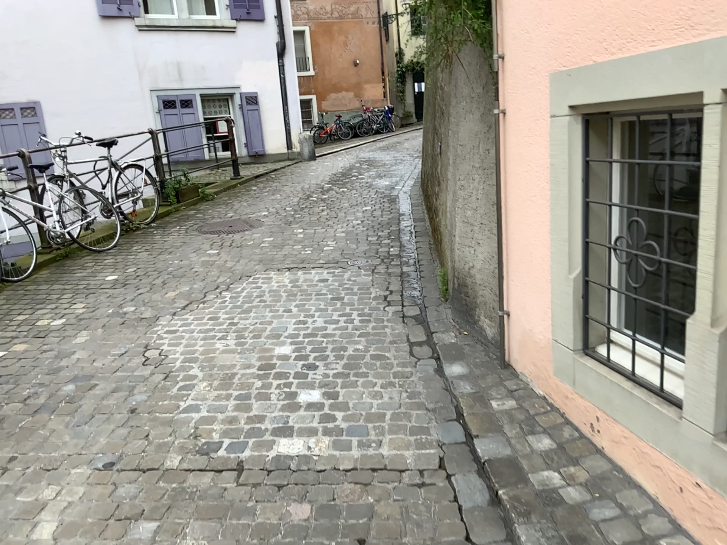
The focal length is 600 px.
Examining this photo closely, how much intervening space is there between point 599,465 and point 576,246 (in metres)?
0.80

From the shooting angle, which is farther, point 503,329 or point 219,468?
point 503,329

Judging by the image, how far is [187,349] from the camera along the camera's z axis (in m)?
3.54

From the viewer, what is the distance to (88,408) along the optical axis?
2.92m

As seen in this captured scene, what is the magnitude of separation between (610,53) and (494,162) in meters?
1.23

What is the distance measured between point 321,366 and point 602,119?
1.83m

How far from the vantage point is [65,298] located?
15.4 feet

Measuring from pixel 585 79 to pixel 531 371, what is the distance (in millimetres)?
1321

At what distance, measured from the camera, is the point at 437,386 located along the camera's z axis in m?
2.93

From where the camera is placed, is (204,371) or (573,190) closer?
(573,190)

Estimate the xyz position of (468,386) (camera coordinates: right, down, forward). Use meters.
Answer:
(0.53, 0.54, 2.87)

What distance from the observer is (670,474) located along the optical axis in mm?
1877

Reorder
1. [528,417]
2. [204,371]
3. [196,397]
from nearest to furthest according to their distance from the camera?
[528,417]
[196,397]
[204,371]

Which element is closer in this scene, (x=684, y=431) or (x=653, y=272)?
(x=684, y=431)

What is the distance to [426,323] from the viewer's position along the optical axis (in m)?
3.66

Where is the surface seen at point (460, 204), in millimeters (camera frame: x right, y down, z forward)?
(633, -422, 3723)

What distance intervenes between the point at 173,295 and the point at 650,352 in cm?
341

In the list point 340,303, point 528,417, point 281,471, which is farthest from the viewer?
point 340,303

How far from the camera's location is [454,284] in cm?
414

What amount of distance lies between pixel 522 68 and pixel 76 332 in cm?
314

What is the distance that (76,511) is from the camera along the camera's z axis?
2191 mm

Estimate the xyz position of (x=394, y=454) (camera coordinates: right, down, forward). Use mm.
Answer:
(150, 729, 2426)

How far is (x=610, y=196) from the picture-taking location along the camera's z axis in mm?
2217
